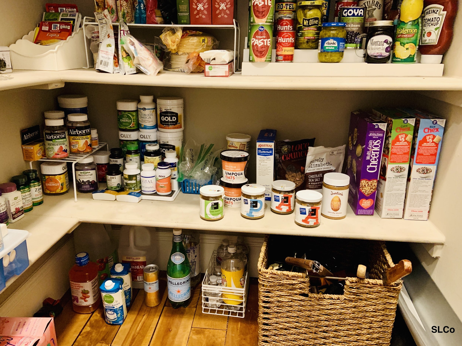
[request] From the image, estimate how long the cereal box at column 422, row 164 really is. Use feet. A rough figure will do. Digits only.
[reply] 1
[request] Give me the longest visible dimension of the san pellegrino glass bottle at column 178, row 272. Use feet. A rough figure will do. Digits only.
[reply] 1
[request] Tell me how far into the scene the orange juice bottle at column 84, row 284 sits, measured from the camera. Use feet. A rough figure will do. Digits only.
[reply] 6
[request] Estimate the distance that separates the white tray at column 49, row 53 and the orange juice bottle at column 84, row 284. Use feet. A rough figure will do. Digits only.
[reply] 3
